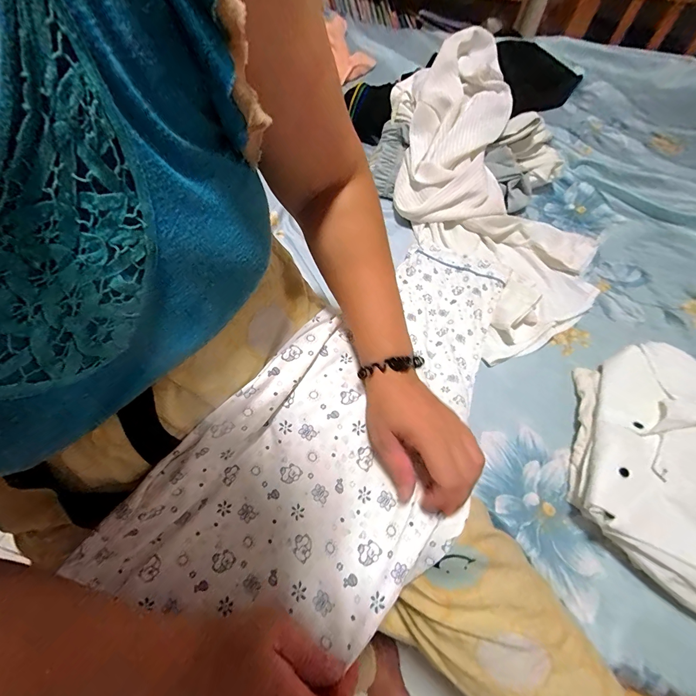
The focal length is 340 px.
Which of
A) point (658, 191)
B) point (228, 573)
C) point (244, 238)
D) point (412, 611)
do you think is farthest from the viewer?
point (658, 191)

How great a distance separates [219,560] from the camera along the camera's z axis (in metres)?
0.308

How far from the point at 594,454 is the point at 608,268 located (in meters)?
0.413

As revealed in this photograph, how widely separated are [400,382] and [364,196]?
0.598 feet

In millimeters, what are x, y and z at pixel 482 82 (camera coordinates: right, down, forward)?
(250, -495, 629)

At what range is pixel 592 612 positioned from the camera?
39.3cm

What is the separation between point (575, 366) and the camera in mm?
543

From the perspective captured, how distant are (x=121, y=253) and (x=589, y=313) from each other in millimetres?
680

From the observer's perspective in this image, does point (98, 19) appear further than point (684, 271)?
No

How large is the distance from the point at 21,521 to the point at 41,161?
0.307 meters

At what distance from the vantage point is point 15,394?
17.5 cm

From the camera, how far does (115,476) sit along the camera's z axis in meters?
0.284

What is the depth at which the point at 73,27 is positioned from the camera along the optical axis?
0.141 m

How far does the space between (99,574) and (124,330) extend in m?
0.235

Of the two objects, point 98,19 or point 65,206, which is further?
point 65,206

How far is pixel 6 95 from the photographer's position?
0.141 m

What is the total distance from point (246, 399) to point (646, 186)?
0.932 m

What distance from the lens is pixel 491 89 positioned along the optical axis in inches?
24.50

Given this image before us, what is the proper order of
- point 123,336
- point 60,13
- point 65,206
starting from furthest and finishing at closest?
1. point 123,336
2. point 65,206
3. point 60,13

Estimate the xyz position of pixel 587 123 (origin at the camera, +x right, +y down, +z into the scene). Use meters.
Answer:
(0.633, -0.593, 0.891)

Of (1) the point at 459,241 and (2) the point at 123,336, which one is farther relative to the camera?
(1) the point at 459,241

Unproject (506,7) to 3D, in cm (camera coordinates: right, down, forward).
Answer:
(60.8, -130.1, 129.2)

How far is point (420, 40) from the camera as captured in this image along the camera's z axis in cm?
116.4
